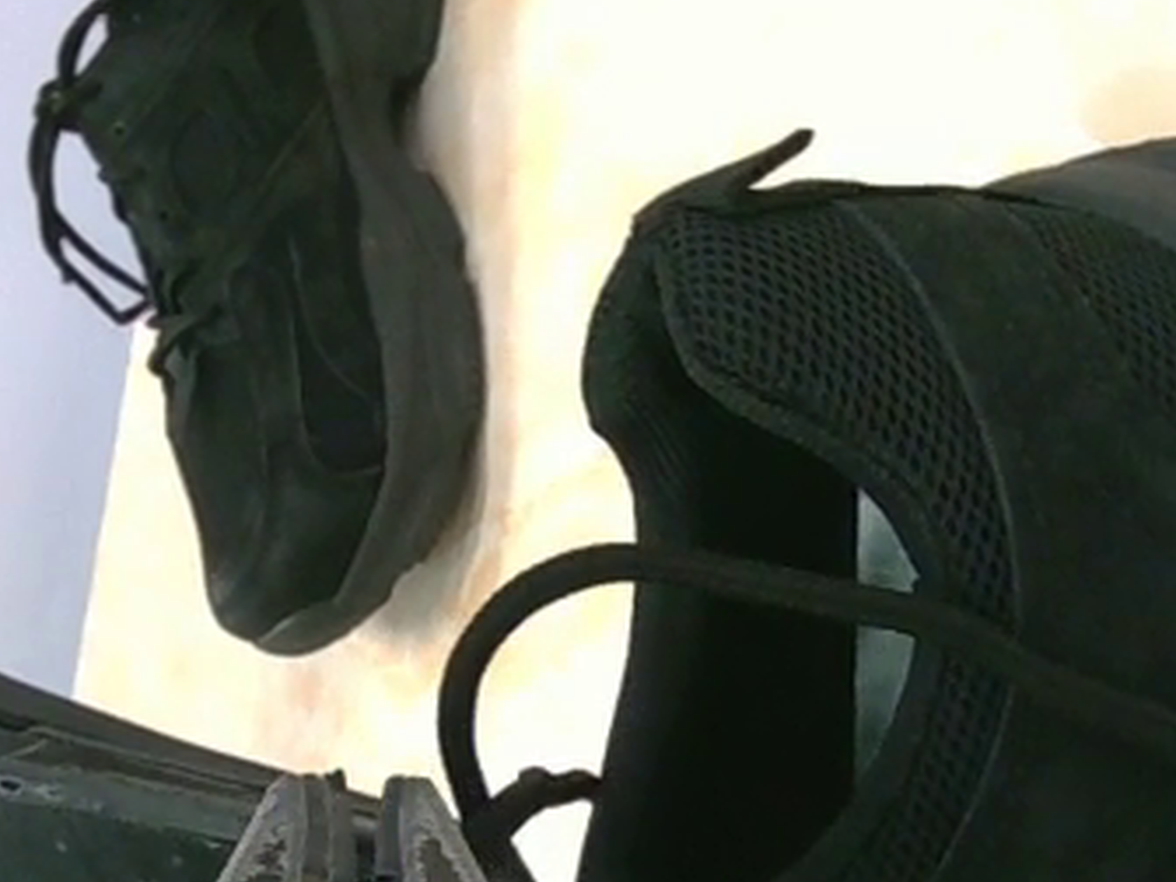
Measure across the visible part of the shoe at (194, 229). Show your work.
Real span ~ 12.2 cm
Edges: (48, 244), (445, 204)
Span in pixels = sqrt((445 - 48)**2 + (244 - 204)**2) = 399 px
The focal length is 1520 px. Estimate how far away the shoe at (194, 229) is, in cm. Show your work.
Depth = focal length * real span / span in pixels = 1520 * 12.2 / 399 = 46.5 cm
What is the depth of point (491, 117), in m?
0.44
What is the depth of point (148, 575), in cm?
65.9
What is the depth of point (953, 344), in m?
0.16
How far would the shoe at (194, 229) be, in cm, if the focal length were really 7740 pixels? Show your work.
Depth = focal length * real span / span in pixels = 7740 * 12.2 / 399 = 236.7 cm
